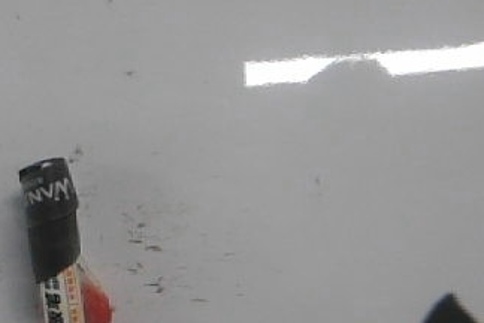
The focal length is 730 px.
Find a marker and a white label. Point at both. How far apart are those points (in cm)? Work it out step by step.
Marker: at (47, 180), depth ≈ 27.9 cm
White label: at (63, 311), depth ≈ 29.0 cm
Gap in the image plane ≈ 5.2 cm
Depth gap = 29.0 - 27.9 = 1.1 cm
Total distance = √(gap in the image plane² + depth gap²) = √(5.2² + 1.1²) = 5.3 cm
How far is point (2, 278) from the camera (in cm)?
31.5
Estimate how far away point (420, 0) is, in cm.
30.0
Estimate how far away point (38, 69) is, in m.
0.302
